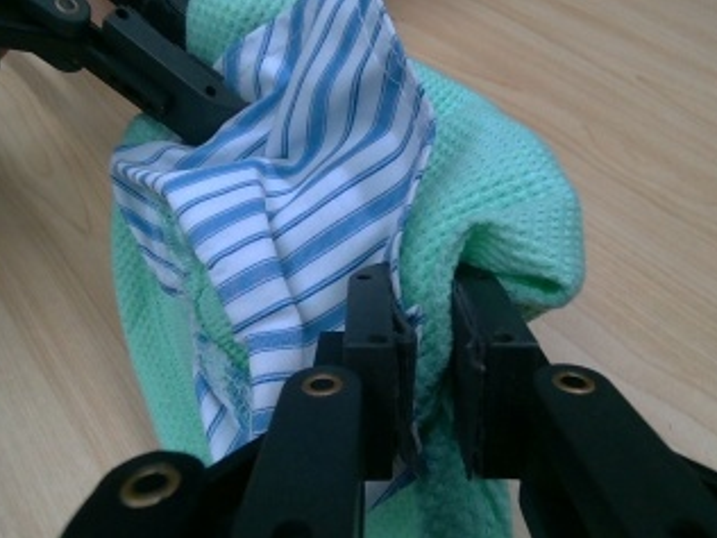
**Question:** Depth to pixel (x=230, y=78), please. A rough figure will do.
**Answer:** 130 mm.

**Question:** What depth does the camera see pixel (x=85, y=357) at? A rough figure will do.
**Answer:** 194 mm.

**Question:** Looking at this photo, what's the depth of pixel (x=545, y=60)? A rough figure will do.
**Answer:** 298 mm.

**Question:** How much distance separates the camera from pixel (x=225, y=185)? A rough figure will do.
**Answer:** 107 mm.

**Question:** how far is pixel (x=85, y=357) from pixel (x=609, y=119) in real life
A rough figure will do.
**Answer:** 279 mm.

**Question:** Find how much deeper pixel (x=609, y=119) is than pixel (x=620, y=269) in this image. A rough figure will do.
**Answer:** 56 mm.

